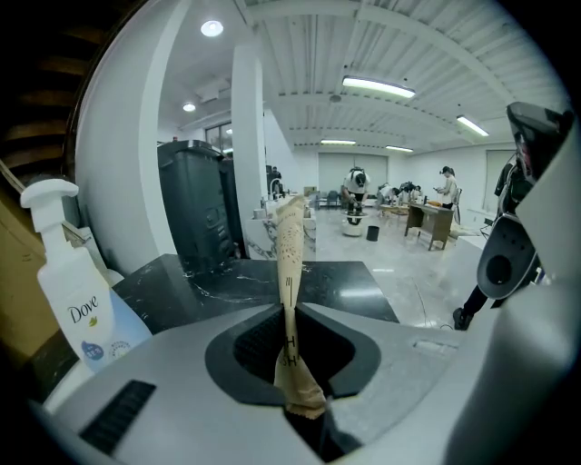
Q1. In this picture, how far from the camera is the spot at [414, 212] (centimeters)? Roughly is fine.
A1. about 241 centimeters

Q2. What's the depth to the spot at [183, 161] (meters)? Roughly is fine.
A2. about 0.62 meters

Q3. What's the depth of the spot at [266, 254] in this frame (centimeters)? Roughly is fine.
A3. about 94 centimeters

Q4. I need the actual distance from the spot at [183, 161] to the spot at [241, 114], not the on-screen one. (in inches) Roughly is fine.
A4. about 29 inches

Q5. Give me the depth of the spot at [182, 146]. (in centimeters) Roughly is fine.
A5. about 57 centimeters

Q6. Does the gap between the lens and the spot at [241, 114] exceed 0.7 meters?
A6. yes

